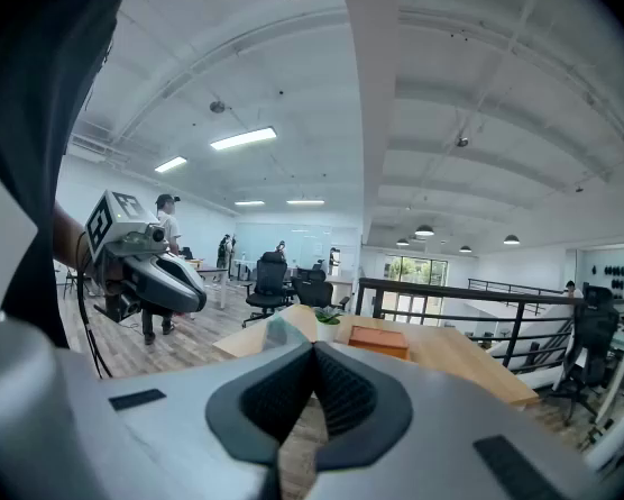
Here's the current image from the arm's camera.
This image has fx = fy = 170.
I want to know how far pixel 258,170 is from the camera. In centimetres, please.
462.2 cm.
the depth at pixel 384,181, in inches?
174.3 in.
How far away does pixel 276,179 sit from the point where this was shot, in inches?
199.3 in.
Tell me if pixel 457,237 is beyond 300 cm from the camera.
Yes.
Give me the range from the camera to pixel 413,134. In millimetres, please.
2714 mm.
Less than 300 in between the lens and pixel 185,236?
Yes.
